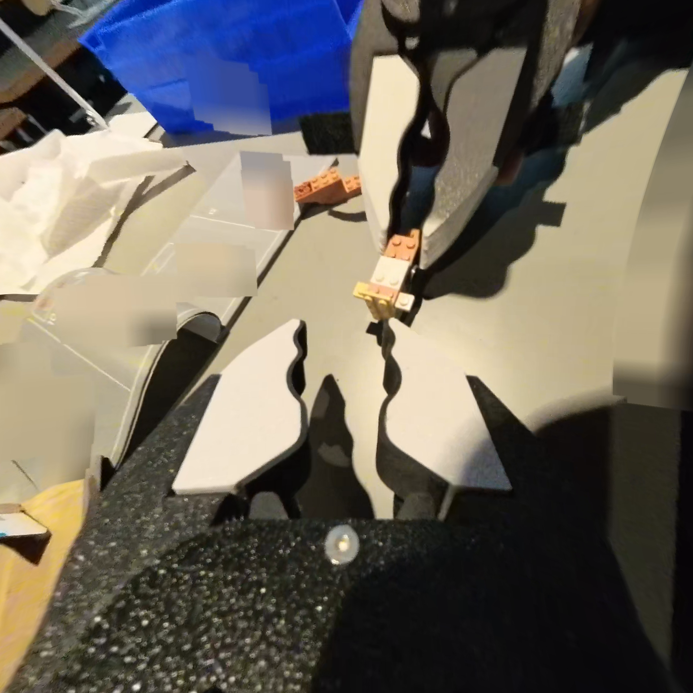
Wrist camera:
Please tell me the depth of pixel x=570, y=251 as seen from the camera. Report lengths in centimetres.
16.9 centimetres.
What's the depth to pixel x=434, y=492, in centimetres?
6.3 centimetres.
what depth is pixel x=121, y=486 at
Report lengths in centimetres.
6.1 centimetres.
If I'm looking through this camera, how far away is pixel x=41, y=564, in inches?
6.7 inches.
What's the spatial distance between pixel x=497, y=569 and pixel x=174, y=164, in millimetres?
436 millimetres.
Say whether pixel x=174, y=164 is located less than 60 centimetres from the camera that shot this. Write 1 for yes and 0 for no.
1
